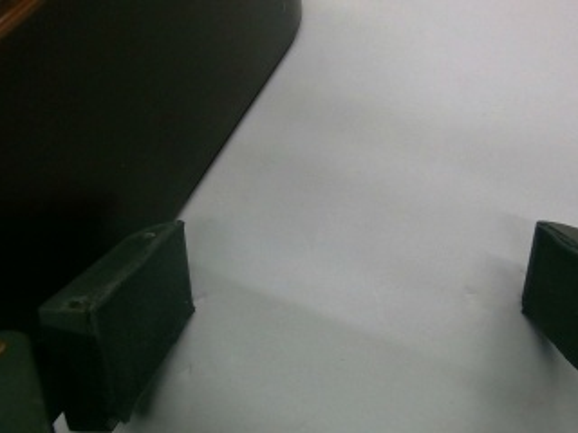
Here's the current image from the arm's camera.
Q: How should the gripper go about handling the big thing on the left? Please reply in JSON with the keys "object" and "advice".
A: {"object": "large dark object with a rounded corner", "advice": "Approach slowly, since a gripper finger is already close to its side, and back away a little before trying to grip an edge."}
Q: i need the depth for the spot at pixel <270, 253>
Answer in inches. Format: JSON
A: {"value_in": 5.6}
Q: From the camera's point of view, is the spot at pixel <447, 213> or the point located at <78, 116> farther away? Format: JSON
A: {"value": "spot at pixel <447, 213>"}
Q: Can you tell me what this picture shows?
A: A close-up of a pale, smooth surface with dark gripper fingers at the left and right edges and a large, dark, round-cornered object at the upper left.
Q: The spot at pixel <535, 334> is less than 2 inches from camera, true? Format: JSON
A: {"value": false}
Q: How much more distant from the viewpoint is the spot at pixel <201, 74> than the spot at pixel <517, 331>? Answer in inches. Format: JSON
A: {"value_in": 0.9}
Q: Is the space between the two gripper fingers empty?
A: Yes, there is only bare surface between them.
